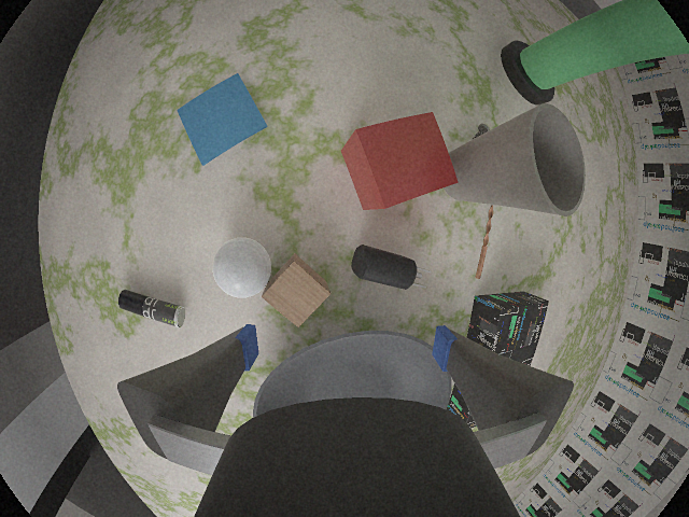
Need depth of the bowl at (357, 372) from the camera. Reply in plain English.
Maybe 22.0 centimetres.
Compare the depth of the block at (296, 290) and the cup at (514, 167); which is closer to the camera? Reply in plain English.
Should be the cup.
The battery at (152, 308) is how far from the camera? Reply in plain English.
It's 16.4 centimetres away.
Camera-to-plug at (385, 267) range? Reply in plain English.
It's roughly 17.3 centimetres from the lens.
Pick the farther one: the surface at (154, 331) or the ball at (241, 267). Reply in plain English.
The surface at (154, 331) lies farther out.
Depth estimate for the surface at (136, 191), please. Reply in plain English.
That's 16.0 centimetres.
